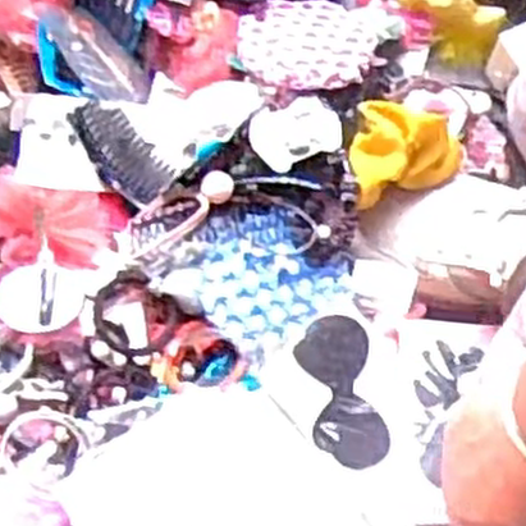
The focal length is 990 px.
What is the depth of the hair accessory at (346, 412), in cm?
60.4
